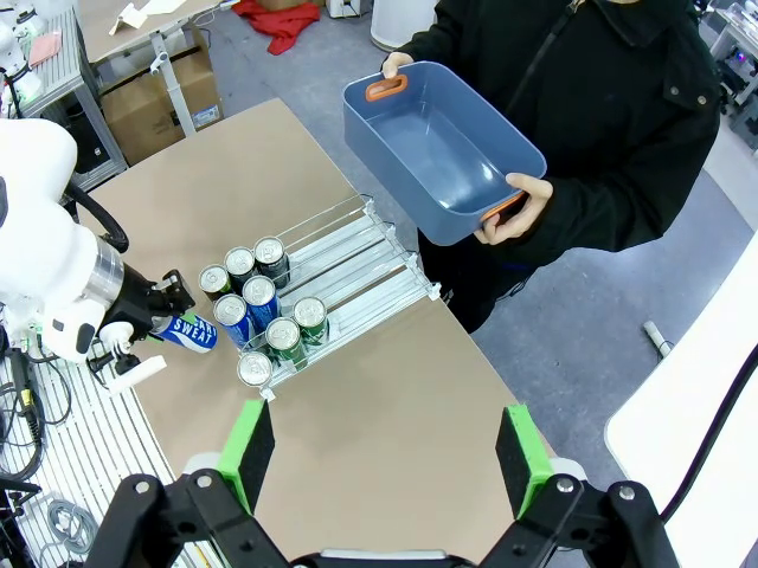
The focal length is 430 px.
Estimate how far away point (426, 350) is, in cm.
77.2
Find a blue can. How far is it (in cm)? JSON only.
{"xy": [230, 310], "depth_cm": 62.9}
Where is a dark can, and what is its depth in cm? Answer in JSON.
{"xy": [272, 259], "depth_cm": 68.9}
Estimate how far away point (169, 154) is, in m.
0.922
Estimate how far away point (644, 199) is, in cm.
57.1
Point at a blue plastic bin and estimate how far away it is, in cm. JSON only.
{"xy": [432, 141], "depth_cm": 65.6}
